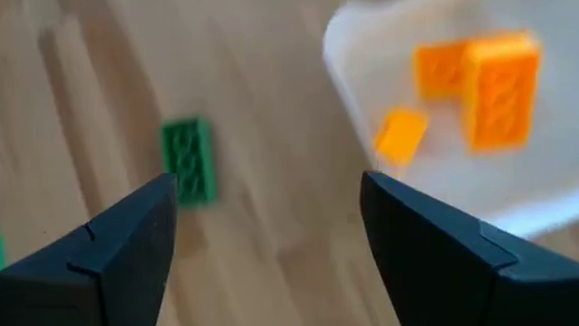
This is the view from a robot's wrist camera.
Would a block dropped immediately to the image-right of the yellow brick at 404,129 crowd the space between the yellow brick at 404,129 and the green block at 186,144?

No.

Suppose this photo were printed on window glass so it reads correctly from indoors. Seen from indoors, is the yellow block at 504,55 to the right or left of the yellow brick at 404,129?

Right.

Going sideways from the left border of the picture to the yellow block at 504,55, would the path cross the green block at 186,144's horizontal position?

Yes.

